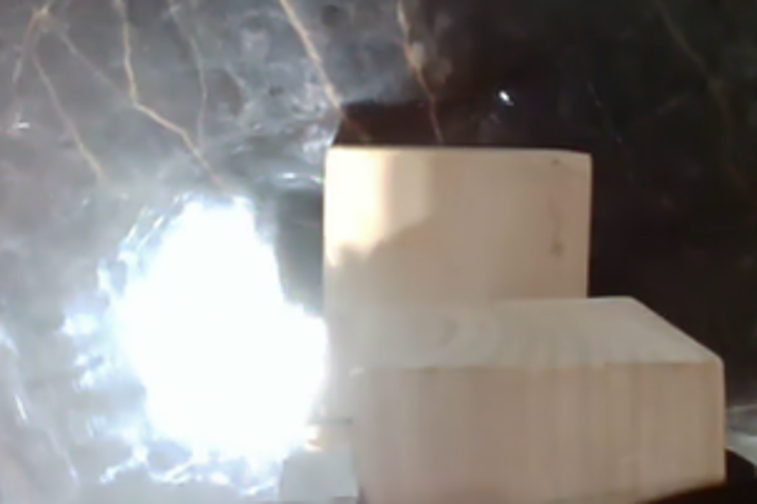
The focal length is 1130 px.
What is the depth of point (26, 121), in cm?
30.7
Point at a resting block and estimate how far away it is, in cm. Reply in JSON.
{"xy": [457, 231], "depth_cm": 24.8}
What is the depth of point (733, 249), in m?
0.305
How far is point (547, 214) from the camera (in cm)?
24.8
